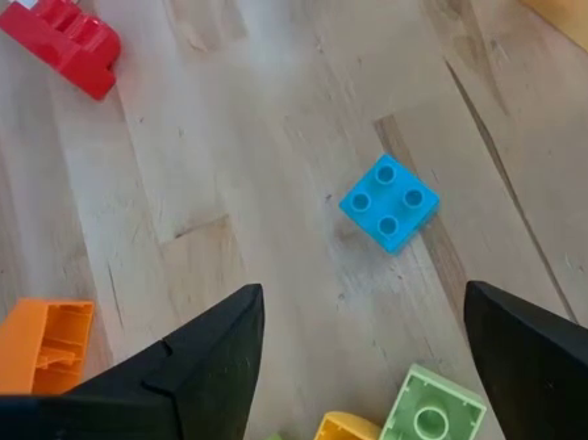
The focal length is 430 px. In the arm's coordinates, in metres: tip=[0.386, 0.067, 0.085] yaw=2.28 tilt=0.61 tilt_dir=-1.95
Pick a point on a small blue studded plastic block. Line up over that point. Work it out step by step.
Small blue studded plastic block: pixel (387, 201)
Where the gripper would land: (418, 307)
Error right in the picture ≈ -0.009 m
Error up in the picture ≈ 0.045 m
Picture right, in the arm's axes = (cos(yaw), sin(yaw)) = (cos(2.28), sin(2.28)) = (-0.651, 0.759)
Picture up, in the arm's axes = (-sin(yaw), cos(yaw)) = (-0.759, -0.651)
Move = error right × picture right + error up × picture up = -0.009 × (-0.651, 0.759) + 0.045 × (-0.759, -0.651) = (-0.028, -0.036) m
New position = tip + move = (0.386, 0.067) + (-0.028, -0.036) = (0.358, 0.031) m
Length of the move = √((-0.028)² + (-0.036)²) = 0.046 m
Lined up before moving (within 0.02 m)? 0.046 ≥ 0.02, so no
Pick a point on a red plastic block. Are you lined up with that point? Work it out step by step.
Red plastic block: pixel (59, 49)
Where the gripper would land: (418, 307)
Error right in the picture ≈ -0.187 m
Error up in the picture ≈ 0.141 m
Picture right, in the arm's axes = (cos(yaw), sin(yaw)) = (cos(2.28), sin(2.28)) = (-0.651, 0.759)
Picture up, in the arm's axes = (-sin(yaw), cos(yaw)) = (-0.759, -0.651)
Move = error right × picture right + error up × picture up = -0.187 × (-0.651, 0.759) + 0.141 × (-0.759, -0.651) = (0.015, -0.234) m
New position = tip + move = (0.386, 0.067) + (0.015, -0.234) = (0.401, -0.167) m
Length of the move = √(0.015² + (-0.234)²) = 0.234 m
Lined up (within 0.02 m)? 0.234 ≥ 0.02, so no
